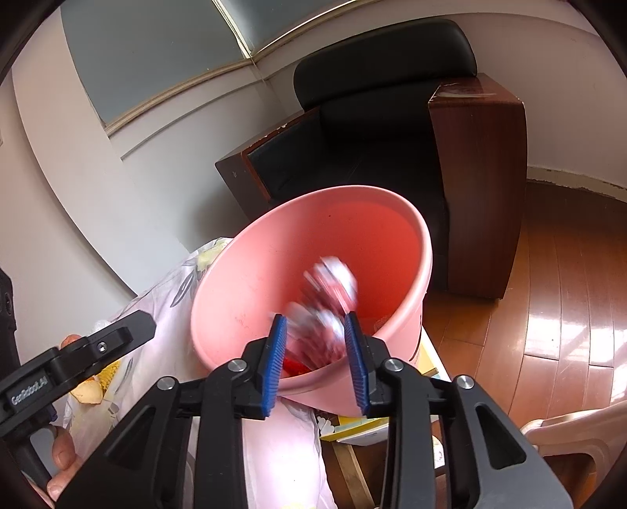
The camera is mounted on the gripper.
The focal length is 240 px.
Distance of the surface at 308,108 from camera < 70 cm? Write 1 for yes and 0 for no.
0
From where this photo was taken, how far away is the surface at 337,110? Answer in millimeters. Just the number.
855
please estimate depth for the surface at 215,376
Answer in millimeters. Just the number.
69
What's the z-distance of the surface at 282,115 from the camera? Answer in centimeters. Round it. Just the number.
134
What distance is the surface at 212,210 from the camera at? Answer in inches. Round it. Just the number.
45
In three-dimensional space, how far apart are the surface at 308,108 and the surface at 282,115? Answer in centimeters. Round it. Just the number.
47
